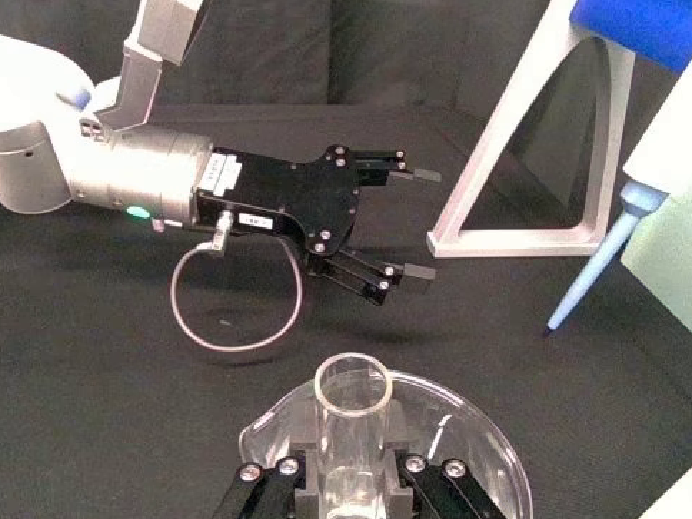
- How far off is the surface at x=50, y=486 from the test tube at pixel x=355, y=431?
A: 16.3 centimetres
B: 23.6 centimetres
C: 11.3 centimetres
D: 7.8 centimetres
- B
- I'd like the distance from the camera to the surface at x=310, y=503.
A: 58.9 centimetres
B: 13.5 centimetres
C: 22.0 centimetres
D: 36.0 centimetres
- B
- How much distance separates the camera from the surface at x=5, y=345?
A: 18.5 centimetres
B: 36.6 centimetres
C: 26.0 centimetres
D: 13.2 centimetres
- B
- i need the depth for the surface at x=100, y=186
A: 32.5 centimetres
B: 17.1 centimetres
- A
- Which one is closer up, the surface at x=679, y=33 or the test tube at pixel x=355, y=431?
A: the test tube at pixel x=355, y=431
B: the surface at x=679, y=33
- A
- How far away from the viewer does the surface at x=521, y=339 sit?
A: 63.7 centimetres
B: 29.7 centimetres
C: 20.2 centimetres
D: 43.5 centimetres
- D
